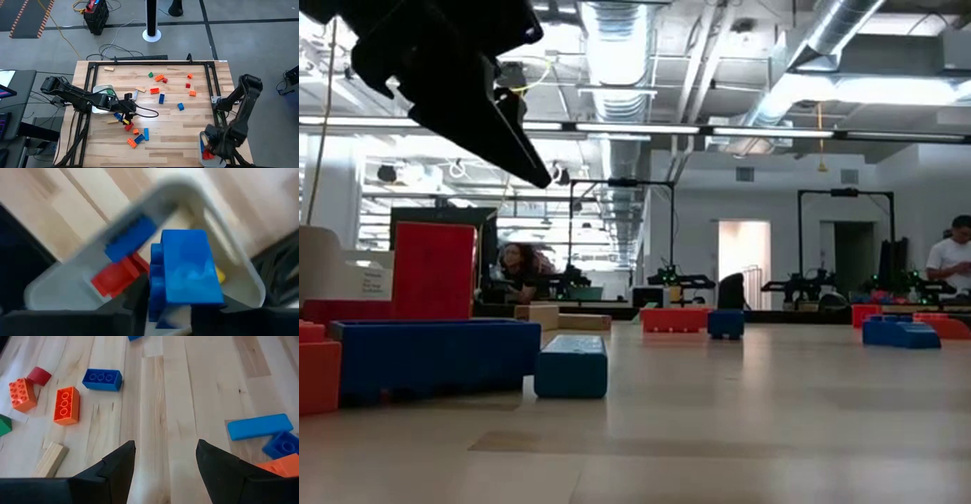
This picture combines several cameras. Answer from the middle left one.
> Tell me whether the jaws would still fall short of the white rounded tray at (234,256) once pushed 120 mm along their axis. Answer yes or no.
No.
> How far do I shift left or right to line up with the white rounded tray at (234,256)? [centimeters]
9.8 cm to the right.
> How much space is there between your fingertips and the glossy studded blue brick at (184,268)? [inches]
I estimate 1.9 in.
